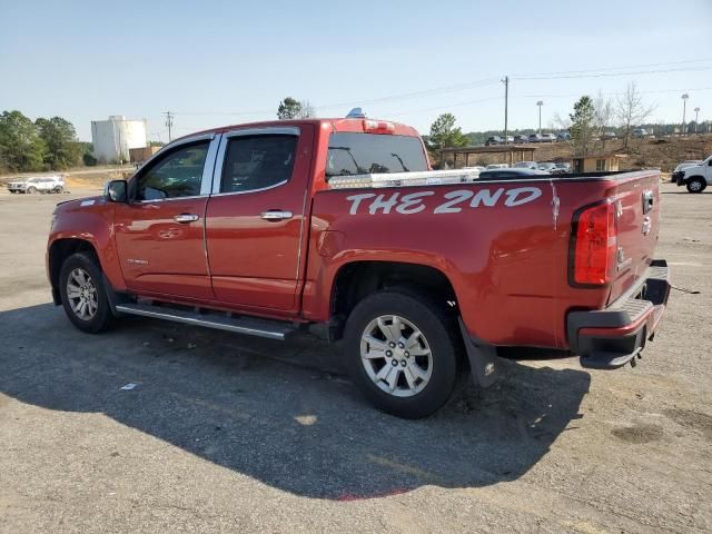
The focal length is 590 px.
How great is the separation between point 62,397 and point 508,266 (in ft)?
11.2

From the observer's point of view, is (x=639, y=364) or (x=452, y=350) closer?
(x=452, y=350)

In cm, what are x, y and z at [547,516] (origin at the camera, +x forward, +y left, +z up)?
(281, -92, -120)

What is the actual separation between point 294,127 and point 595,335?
2.61 meters

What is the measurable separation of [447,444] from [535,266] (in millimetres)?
1216

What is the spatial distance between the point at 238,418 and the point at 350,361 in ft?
2.81

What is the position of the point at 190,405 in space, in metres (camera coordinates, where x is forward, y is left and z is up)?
(4.23, 1.19, -1.00)

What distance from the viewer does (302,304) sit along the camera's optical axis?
14.2ft

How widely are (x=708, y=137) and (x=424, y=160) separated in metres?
83.7

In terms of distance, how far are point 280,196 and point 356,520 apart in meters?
2.34

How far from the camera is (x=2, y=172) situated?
2923 inches

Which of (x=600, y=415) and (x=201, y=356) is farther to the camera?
(x=201, y=356)

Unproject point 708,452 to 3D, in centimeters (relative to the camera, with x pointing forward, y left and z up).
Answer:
(336, -202, -106)

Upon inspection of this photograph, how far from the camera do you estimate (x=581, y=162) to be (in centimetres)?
3988

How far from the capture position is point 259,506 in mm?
2953

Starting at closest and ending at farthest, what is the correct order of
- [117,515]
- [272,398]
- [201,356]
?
[117,515] → [272,398] → [201,356]

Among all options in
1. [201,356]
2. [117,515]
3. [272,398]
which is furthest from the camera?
[201,356]

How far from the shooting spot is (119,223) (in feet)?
18.0

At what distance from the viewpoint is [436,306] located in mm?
3730

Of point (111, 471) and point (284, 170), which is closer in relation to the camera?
point (111, 471)

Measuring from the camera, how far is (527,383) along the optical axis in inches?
177

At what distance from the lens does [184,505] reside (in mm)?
2973

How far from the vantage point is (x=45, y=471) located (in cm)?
335
